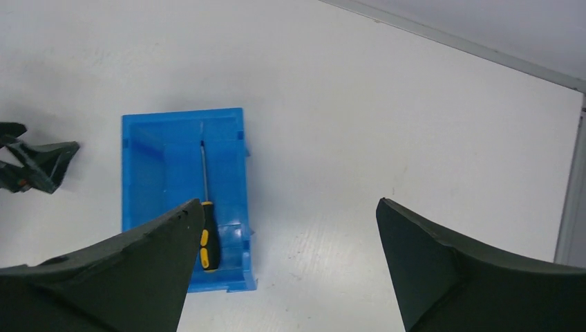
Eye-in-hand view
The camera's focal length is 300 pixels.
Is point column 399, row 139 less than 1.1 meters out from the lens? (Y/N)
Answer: Y
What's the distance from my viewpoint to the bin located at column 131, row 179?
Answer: approx. 0.362 meters
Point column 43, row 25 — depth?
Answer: approx. 0.486 meters
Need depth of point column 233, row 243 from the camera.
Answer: approx. 0.459 meters
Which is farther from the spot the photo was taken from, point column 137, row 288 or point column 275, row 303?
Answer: point column 275, row 303
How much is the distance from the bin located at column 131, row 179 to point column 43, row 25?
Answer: approx. 0.349 meters
